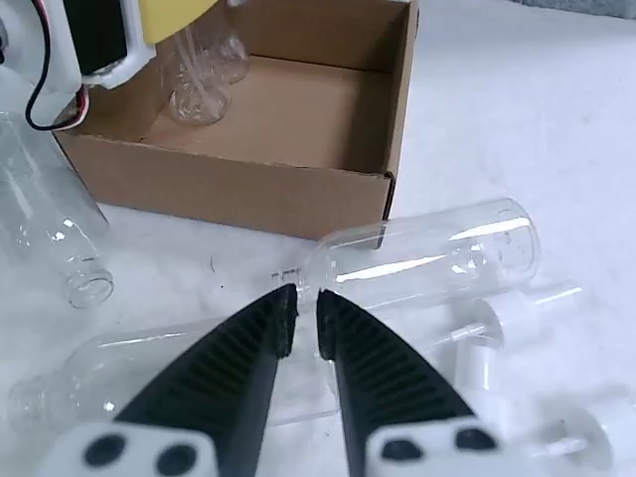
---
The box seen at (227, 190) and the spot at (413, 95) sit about 15.9 cm from each other.
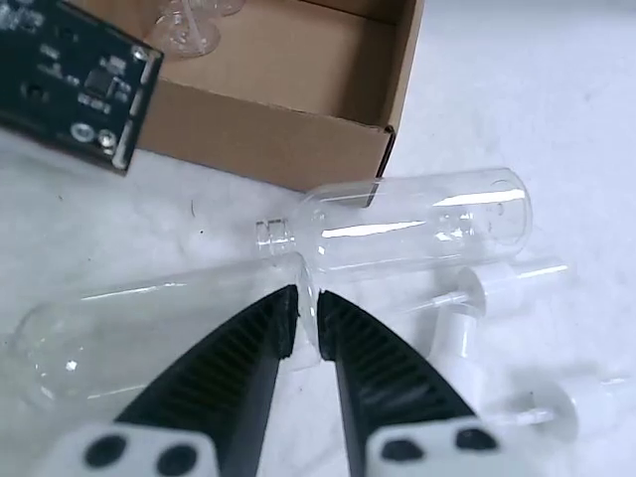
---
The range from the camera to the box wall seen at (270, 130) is 18.0 cm.
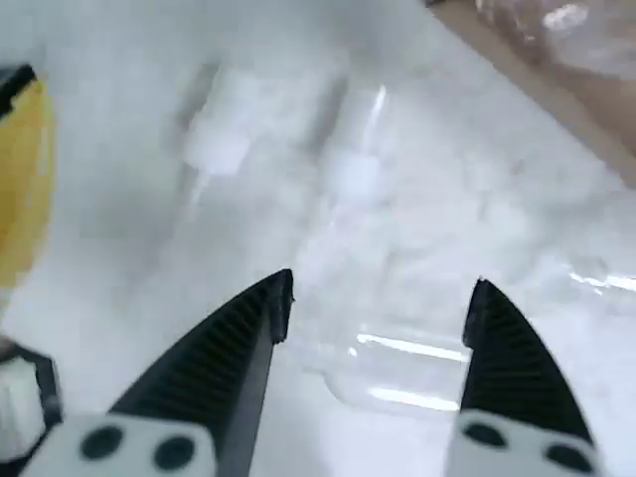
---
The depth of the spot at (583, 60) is 17.0 cm.
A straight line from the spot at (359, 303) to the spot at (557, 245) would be 9.1 cm long.
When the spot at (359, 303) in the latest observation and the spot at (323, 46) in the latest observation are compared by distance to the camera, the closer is the spot at (323, 46) in the latest observation.
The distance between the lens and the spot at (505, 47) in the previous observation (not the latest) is 29.9 cm.
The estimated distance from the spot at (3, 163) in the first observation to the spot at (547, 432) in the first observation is 29.8 cm.
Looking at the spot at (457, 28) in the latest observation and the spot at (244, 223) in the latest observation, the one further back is the spot at (244, 223) in the latest observation.
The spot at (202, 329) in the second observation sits 17.5 cm from the camera.
